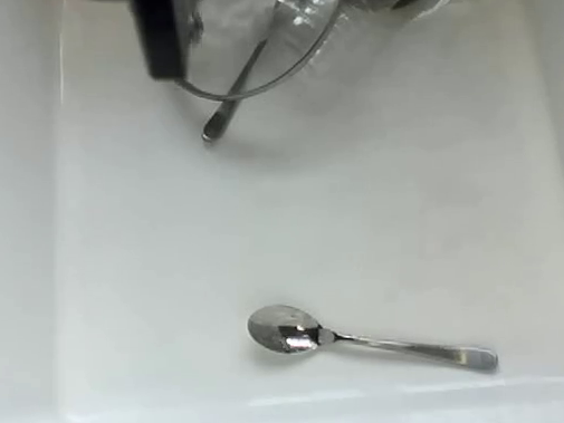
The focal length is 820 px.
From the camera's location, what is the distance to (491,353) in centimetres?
31.0

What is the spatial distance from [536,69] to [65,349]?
0.222 metres

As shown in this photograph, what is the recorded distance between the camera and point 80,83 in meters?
0.359

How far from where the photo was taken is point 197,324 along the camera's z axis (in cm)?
32.9

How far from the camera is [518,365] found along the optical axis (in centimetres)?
31.0

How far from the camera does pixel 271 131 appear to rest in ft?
1.125

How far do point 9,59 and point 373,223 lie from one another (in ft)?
0.533

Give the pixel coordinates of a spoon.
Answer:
(369, 343)

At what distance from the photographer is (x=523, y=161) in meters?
0.327

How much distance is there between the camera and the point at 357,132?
338 mm

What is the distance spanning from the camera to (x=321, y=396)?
0.316 meters

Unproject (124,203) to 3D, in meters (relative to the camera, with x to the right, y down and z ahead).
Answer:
(-0.067, -0.003, 0.345)

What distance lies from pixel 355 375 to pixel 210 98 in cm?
12.7

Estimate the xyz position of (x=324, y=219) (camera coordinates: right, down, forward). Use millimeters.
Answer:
(17, 3, 333)

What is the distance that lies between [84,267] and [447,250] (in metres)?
0.148
